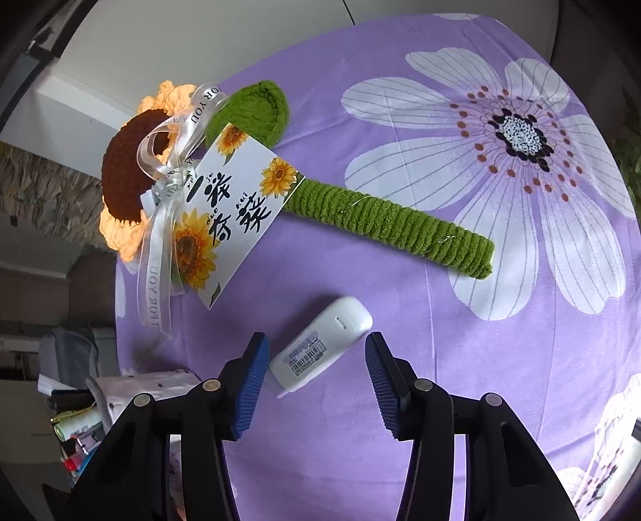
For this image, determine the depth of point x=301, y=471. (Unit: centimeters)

around 13.5 centimeters

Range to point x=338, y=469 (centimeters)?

around 12.6 centimeters

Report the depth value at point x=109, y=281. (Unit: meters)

around 1.310 meters

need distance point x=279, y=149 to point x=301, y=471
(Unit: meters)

around 0.243 meters

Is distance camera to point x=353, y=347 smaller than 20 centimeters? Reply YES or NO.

YES

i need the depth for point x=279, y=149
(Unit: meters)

around 0.175 meters

